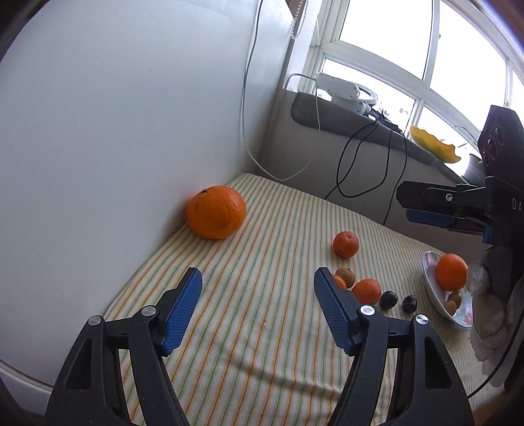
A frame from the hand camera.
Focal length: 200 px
check: width of the big orange < 100 mm? True or false? Answer: true
What's the range from the camera to the mandarin? Tell me briefly. Answer: Somewhere near 250 mm.
depth of the grey-covered windowsill
Tell me briefly. Answer: Around 401 mm.
Quick one: the big orange or the striped cloth, which is farther out from the camera? Answer in a sentence. Answer: It would be the big orange.
distance the mandarin seen at (346, 244) and the striped cloth seen at (262, 328)
Answer in a sentence. Answer: My estimate is 159 mm.
